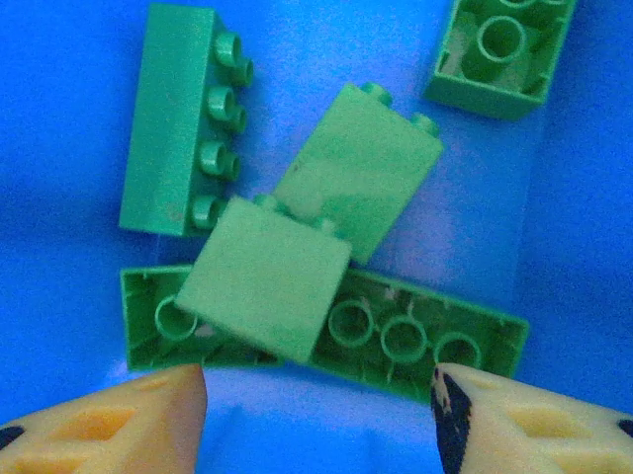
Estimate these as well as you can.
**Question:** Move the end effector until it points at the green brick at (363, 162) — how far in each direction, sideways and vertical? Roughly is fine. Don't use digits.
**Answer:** Right: one centimetre and up: five centimetres.

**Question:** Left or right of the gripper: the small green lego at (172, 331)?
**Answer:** Left.

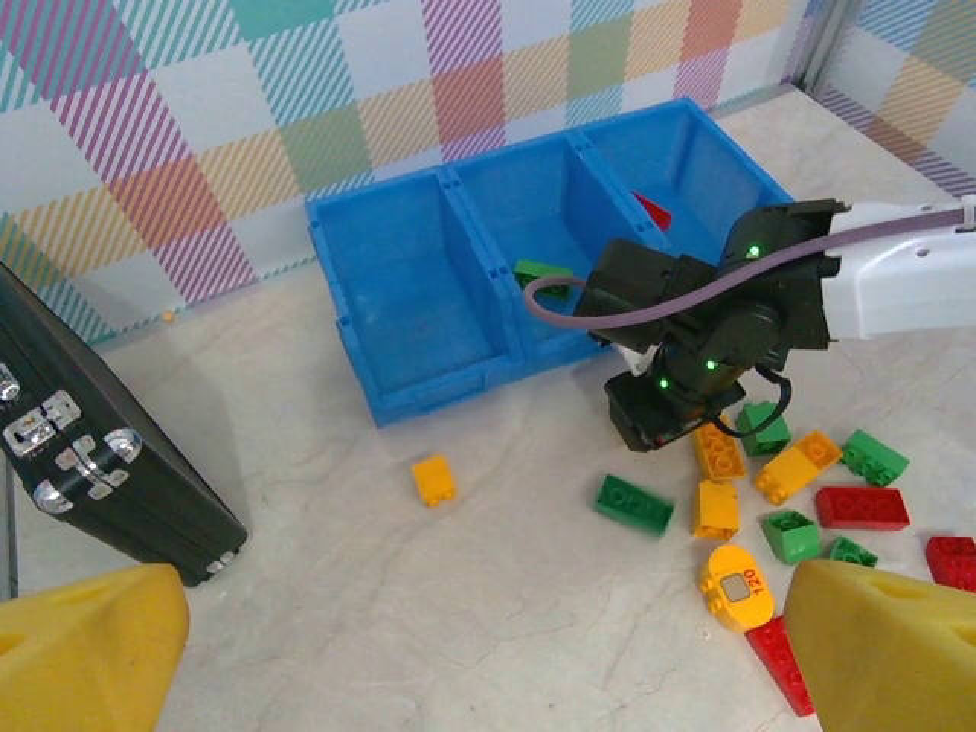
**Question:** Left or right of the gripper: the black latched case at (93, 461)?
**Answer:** Left.

